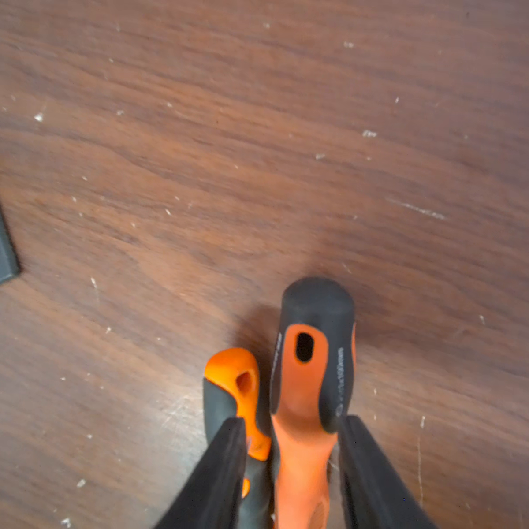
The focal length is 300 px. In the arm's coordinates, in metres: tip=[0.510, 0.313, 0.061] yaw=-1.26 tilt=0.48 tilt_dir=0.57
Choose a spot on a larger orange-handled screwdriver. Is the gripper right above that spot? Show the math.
Larger orange-handled screwdriver: pixel (305, 393)
Spot straight below the gripper: (296, 425)
Offset right in the image ≈ 0.003 m
Offset up in the image ≈ 0.010 m
Image right, in the arm's axes = (cos(yaw), sin(yaw)) = (cos(-1.26), sin(-1.26)) = (0.306, -0.952)
Image up, in the arm's axes = (-sin(yaw), cos(yaw)) = (0.952, 0.306)
Move = offset right × image right + offset up × image up = 0.003 × (0.306, -0.952) + 0.010 × (0.952, 0.306) = (0.010, 0.000) m
Target = tip + move = (0.510, 0.313) + (0.010, 0.000) = (0.520, 0.313) m
Distance to move = √(0.010² + 0.000²) = 0.010 m
Lined up (within 0.02 m)? 0.010 < 0.02, so yes
